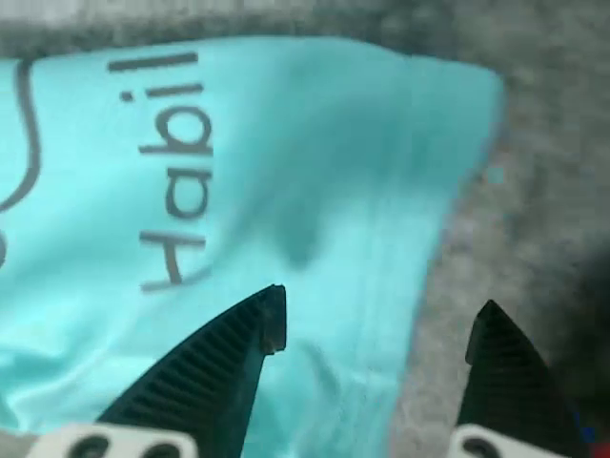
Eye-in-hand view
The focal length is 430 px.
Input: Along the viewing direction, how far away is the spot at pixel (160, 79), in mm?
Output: ~102 mm
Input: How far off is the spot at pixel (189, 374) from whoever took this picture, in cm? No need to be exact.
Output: ~9 cm
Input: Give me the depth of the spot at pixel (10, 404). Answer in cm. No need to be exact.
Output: ~15 cm
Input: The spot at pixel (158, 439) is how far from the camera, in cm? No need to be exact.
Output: ~7 cm
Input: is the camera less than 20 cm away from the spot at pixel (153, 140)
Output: yes
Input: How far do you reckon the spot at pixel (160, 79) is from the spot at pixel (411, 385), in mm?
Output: ~144 mm
